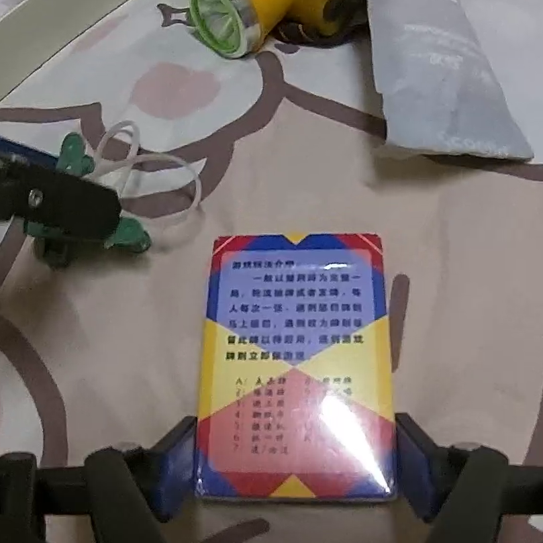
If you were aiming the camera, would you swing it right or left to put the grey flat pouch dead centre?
Right

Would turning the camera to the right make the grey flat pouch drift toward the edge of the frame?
No

